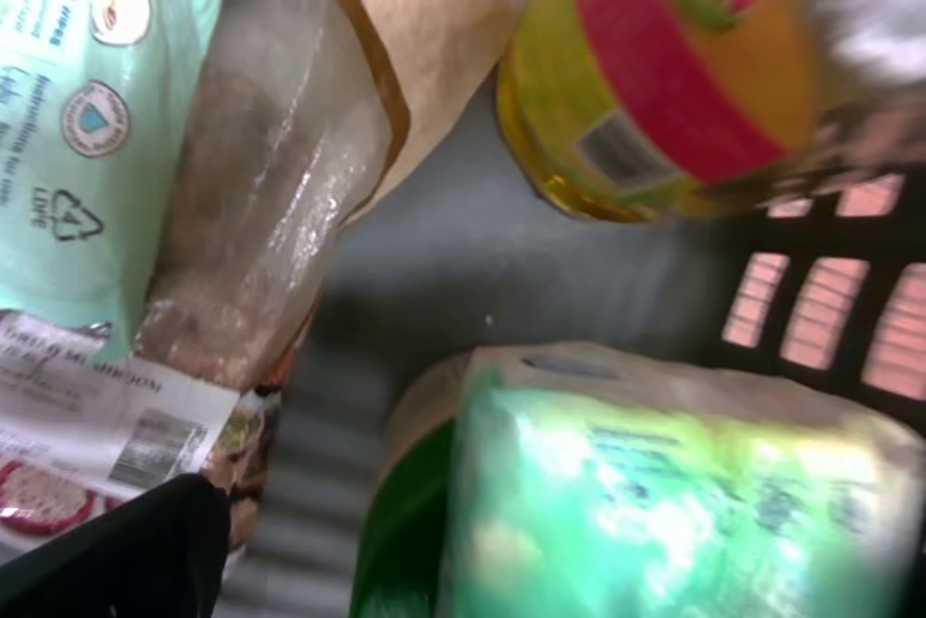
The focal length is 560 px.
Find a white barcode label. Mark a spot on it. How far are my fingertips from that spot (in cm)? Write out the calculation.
Where the fingertips would meet: pixel (482, 507), depth ~ 9.5 cm
White barcode label: pixel (618, 151), depth ~ 10.3 cm
Ahead = object depth - fingertip depth = 10.3 - 9.5 = 0.8 cm
Right of the fingertips ~ 2.5 cm
Down from the fingertips ~ -6.3 cm
Distance = sqrt(ahead**2 + right**2 + down**2) = sqrt(0.8**2 + 2.5**2 + (-6.3)**2) = 6.8 cm
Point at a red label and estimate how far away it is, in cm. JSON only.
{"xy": [702, 131], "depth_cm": 7.7}
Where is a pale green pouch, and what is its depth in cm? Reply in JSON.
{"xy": [66, 71], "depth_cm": 9.1}
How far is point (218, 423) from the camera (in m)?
0.132
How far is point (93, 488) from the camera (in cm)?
13.0
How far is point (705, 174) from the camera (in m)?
0.087
